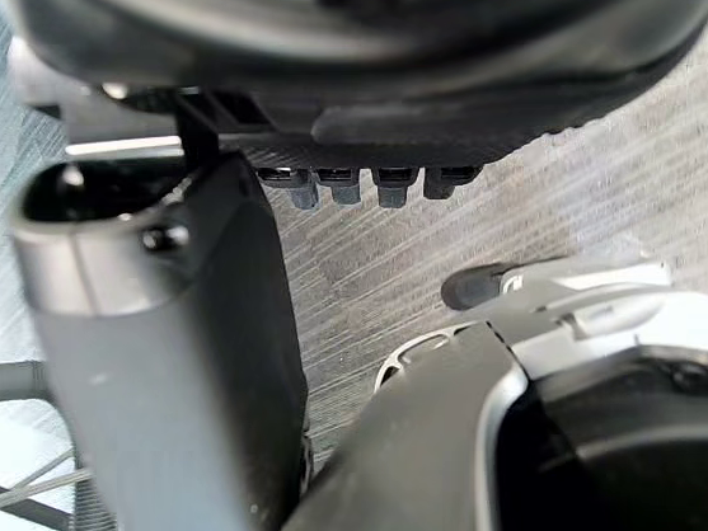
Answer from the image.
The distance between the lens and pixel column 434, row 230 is 620 millimeters.
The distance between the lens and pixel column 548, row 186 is 544 millimeters.
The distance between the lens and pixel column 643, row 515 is 66 millimeters.
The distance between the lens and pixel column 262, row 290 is 62 millimeters.
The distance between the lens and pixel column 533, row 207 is 553 millimeters.
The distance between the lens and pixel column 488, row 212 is 581 millimeters.
